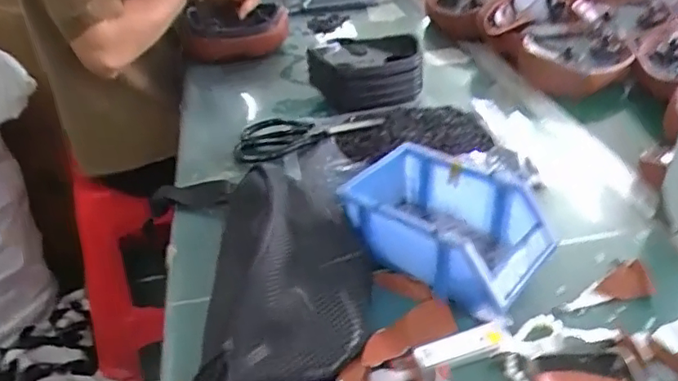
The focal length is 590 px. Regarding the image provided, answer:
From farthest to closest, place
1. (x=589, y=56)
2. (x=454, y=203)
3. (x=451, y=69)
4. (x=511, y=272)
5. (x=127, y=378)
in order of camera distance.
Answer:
(x=127, y=378) → (x=451, y=69) → (x=589, y=56) → (x=454, y=203) → (x=511, y=272)

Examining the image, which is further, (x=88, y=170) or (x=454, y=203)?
(x=88, y=170)

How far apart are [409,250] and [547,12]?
82.7cm

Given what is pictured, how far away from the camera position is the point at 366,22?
4.677 feet

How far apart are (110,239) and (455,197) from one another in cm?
89.3

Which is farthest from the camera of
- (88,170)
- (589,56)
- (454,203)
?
(88,170)

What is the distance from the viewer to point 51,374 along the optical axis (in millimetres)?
1365

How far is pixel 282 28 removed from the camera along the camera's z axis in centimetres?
109.1

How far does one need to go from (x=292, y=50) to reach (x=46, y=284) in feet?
2.975

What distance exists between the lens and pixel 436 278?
0.551 m

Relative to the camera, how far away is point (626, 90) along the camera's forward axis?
3.295 ft

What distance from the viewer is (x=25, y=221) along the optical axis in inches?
59.39

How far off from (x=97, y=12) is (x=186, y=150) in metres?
0.284

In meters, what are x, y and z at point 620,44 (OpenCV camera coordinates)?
(0.463, -0.240, 0.974)

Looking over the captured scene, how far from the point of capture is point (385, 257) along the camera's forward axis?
56.2 cm

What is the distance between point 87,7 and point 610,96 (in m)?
0.852

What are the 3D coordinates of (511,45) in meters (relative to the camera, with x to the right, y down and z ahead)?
(0.324, -0.272, 1.109)

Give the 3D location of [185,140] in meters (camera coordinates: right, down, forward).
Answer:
(-0.281, -0.092, 1.086)

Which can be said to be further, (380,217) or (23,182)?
(23,182)

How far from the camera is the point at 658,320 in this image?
51.8 cm

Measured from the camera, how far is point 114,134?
3.552 ft

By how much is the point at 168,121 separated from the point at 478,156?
59.7 centimetres

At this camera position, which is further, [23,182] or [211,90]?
[23,182]
